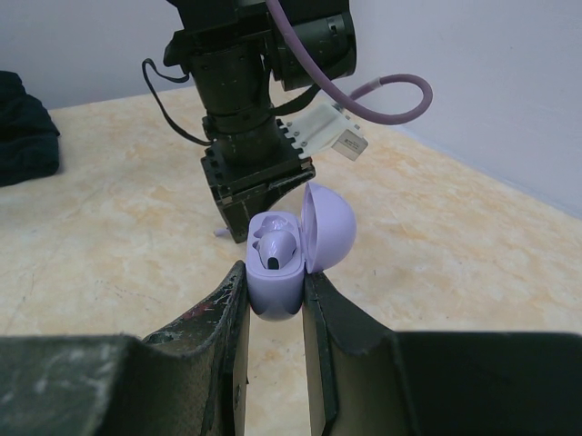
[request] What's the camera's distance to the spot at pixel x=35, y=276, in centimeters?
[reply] 33.4 cm.
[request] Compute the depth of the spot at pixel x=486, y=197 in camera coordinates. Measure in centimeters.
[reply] 53.7 cm from the camera.
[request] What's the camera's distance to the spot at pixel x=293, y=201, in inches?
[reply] About 18.6 in.
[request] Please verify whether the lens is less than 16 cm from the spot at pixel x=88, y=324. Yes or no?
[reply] No.
